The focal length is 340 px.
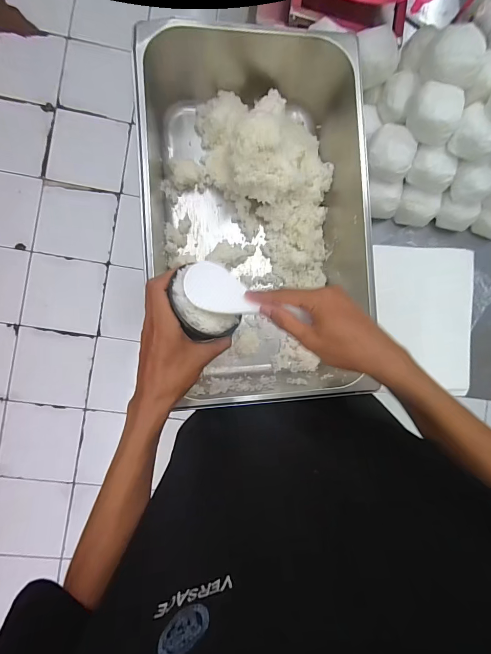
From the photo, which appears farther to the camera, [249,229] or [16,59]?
[16,59]

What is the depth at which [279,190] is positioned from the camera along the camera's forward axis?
542mm

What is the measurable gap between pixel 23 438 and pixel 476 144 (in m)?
1.653

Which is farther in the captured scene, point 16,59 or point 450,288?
point 16,59

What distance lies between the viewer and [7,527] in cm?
132.2

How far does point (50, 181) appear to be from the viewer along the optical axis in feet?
4.499

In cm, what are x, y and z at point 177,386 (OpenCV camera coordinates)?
(-7.1, 6.2, 35.1)

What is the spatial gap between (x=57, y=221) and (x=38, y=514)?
1.171m

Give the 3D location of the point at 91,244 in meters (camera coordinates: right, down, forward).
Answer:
(-0.629, -0.335, 1.372)

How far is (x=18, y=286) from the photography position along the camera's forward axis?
1.329 meters

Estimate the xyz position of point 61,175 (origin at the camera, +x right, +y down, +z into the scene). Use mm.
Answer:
(-760, -625, 1387)

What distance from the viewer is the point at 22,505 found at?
132.8 centimetres

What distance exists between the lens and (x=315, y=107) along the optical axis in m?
0.585

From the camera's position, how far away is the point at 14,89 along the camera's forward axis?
134.6 centimetres

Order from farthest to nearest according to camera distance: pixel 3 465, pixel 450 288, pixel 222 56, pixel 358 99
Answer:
pixel 3 465 > pixel 450 288 > pixel 222 56 > pixel 358 99

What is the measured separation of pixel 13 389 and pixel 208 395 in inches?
48.54

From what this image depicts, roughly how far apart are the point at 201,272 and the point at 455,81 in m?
0.501

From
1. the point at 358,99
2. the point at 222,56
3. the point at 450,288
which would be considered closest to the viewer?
the point at 358,99

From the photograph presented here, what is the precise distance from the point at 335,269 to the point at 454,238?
274 mm

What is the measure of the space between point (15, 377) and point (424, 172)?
1.505 meters

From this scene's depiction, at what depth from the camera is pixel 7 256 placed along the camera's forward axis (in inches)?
51.84

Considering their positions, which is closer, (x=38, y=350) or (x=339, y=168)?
(x=339, y=168)

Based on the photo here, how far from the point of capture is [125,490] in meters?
0.336
